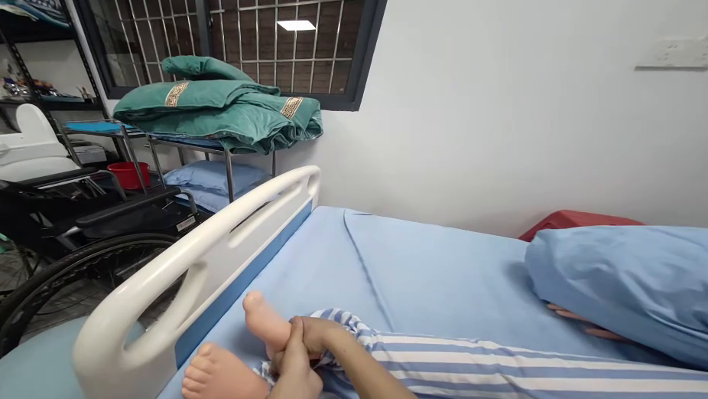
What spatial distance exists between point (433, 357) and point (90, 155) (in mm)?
2299

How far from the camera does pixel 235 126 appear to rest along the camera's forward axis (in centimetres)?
75.8

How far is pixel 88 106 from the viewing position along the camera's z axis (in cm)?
132.2

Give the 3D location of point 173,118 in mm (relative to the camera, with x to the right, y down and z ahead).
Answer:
(-802, -493, 927)

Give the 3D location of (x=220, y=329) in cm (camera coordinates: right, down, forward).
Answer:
(-24.7, 32.9, 38.3)

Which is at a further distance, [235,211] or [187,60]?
[187,60]

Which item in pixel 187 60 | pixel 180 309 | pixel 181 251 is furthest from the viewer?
pixel 187 60

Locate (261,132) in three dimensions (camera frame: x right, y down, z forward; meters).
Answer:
(-0.346, -0.338, 0.863)

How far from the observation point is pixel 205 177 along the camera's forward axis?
1.159 m

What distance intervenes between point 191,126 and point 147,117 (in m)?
0.271

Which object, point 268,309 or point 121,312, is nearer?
point 121,312

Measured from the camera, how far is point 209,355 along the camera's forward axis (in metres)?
0.224

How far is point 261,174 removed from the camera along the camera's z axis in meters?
1.354

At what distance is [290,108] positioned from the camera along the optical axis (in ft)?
3.206

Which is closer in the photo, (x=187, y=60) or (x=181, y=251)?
(x=181, y=251)

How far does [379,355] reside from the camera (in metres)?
0.372

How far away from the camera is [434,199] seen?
1.645m

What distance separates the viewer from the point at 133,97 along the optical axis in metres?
0.860

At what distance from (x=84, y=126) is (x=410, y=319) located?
2.314m

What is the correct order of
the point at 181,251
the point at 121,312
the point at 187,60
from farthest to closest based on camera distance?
the point at 187,60, the point at 181,251, the point at 121,312

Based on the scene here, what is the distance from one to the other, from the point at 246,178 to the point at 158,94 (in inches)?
23.82

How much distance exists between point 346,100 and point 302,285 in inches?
44.32

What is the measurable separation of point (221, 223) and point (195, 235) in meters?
0.048
